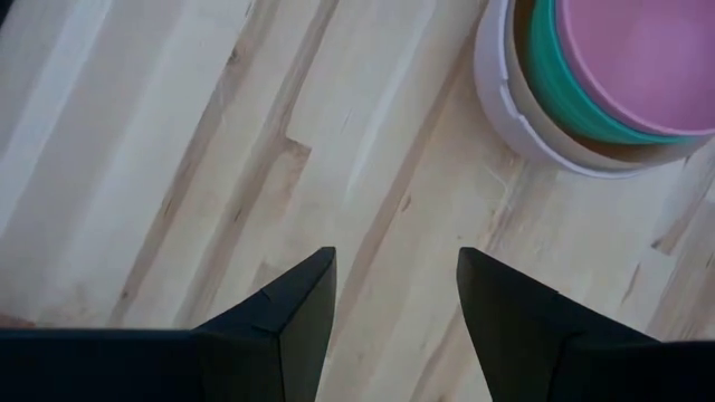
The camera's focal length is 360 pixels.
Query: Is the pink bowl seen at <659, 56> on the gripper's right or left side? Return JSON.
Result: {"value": "right"}
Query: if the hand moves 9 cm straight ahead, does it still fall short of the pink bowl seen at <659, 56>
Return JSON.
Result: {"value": true}
